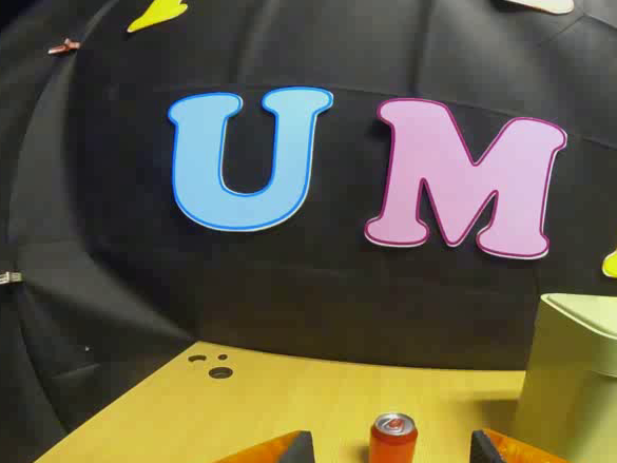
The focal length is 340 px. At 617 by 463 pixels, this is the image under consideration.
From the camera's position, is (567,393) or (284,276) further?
(284,276)

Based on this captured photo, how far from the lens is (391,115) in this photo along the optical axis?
1.876 feet

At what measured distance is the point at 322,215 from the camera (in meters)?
0.63

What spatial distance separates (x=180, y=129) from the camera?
0.64 meters

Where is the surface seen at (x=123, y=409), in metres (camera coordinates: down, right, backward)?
(0.332, -0.366, -0.474)

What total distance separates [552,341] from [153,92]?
2.932 ft

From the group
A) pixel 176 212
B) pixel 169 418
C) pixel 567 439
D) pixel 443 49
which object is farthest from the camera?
pixel 176 212

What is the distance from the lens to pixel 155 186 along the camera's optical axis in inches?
26.82

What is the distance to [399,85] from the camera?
1.841ft

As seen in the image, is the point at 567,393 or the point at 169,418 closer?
the point at 567,393

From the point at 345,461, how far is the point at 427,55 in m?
0.80

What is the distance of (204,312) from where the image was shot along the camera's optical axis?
2.441 feet

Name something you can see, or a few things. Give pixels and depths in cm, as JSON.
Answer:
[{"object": "red pop can", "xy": [392, 450], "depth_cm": 32.0}, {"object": "pale green bin", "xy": [604, 382], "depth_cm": 19.6}]

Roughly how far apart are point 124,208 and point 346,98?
0.54 meters

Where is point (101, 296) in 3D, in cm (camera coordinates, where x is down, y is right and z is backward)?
(14.9, -53.2, -72.6)

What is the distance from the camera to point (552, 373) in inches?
11.37

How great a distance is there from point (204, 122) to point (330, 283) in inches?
17.69

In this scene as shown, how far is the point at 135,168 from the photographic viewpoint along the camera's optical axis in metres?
0.68
